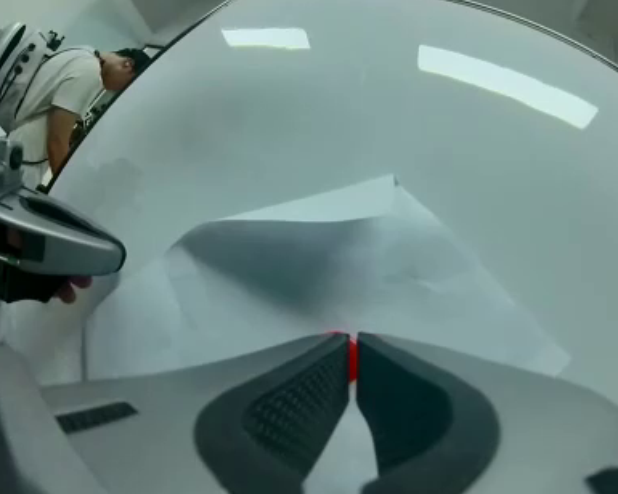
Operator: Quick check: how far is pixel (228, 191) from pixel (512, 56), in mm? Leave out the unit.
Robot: 306
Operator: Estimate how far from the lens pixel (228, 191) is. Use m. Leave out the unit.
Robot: 0.177
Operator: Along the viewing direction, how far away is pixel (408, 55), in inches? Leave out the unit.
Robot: 6.9
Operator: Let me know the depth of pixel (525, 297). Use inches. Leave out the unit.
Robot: 4.2
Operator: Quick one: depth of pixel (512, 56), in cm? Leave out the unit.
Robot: 14.7
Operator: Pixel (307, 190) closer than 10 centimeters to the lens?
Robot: No.
